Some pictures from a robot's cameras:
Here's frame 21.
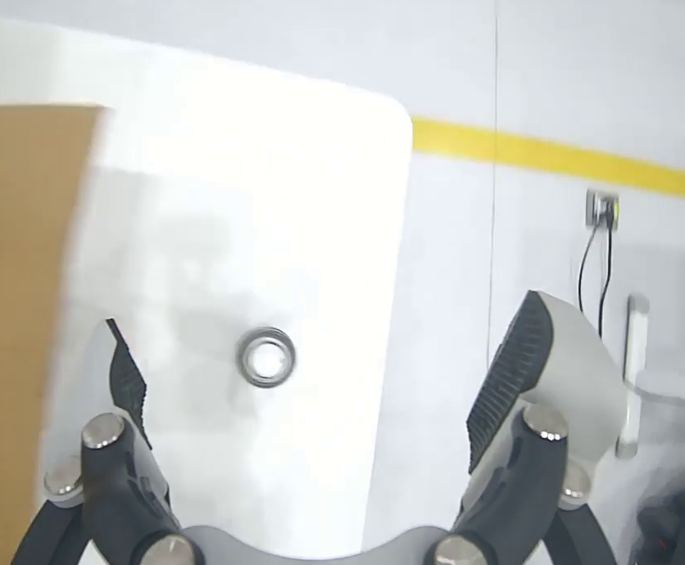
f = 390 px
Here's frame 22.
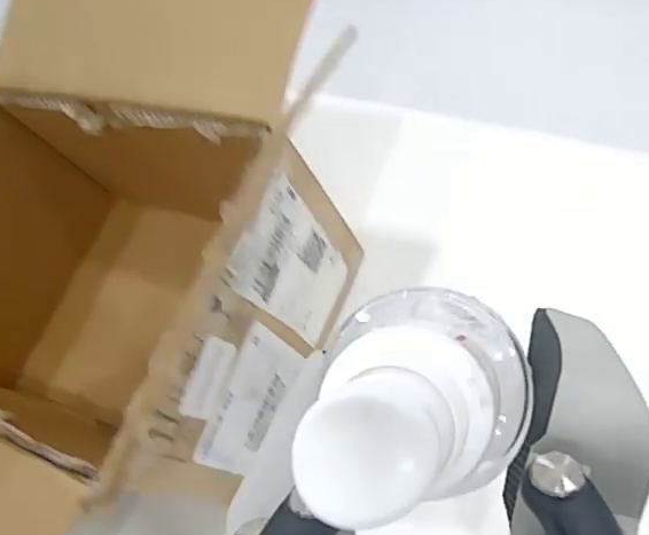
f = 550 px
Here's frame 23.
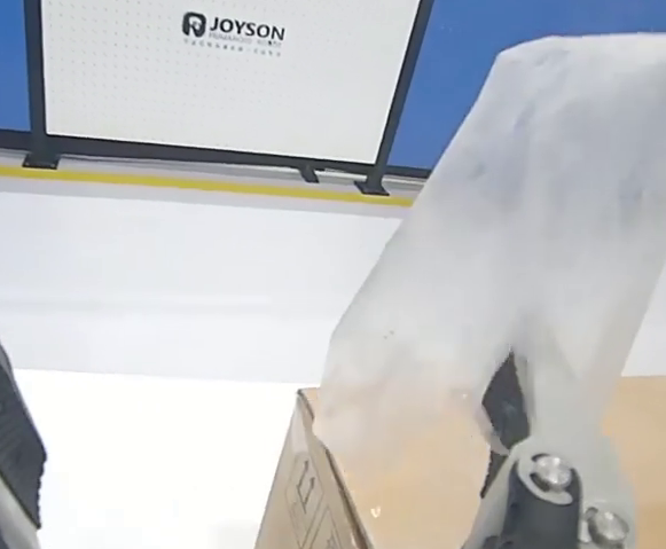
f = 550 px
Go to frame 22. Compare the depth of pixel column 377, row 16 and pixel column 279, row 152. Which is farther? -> pixel column 377, row 16
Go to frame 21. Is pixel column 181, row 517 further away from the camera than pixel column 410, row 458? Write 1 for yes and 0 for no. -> 0
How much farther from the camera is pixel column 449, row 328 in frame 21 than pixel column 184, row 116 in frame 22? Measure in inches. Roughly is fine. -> 23
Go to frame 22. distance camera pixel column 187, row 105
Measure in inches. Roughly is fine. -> 16
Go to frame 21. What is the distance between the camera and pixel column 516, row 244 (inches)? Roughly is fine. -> 43
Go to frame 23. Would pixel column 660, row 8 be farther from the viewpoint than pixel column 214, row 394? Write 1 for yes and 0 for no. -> 1
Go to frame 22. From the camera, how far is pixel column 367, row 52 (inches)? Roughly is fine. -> 62
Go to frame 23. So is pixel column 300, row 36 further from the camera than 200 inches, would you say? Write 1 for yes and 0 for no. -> 0
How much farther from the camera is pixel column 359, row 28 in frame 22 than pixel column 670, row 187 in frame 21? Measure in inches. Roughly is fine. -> 14
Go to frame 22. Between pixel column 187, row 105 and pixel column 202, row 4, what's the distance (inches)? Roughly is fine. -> 3
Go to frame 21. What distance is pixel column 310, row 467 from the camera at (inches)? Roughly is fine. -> 15
